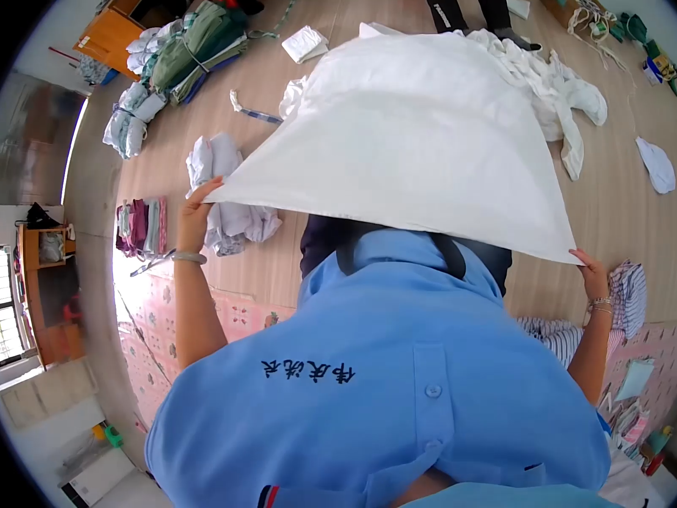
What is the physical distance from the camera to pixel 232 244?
0.809 meters

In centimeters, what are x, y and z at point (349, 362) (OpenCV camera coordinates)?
(0.7, 8.0, 18.1)

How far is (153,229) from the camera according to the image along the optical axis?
93.8 centimetres

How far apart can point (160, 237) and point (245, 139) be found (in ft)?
1.920

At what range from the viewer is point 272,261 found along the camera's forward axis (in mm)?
909

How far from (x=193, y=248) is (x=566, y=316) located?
1.225m

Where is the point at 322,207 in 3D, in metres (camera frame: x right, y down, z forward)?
(-0.025, -0.070, 0.389)

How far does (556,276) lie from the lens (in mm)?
708

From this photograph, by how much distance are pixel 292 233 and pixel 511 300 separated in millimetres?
816

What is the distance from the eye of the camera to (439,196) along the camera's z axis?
40.2cm

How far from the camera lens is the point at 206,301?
38.5 cm

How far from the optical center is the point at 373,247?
35.1cm

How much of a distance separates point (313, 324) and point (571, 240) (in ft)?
1.846

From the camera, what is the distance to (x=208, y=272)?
958 millimetres

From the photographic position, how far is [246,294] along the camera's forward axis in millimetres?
940

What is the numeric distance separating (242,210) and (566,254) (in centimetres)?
87.7

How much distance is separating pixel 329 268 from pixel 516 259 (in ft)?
2.323

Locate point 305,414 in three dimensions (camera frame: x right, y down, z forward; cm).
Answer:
(-2.4, 10.5, 14.7)
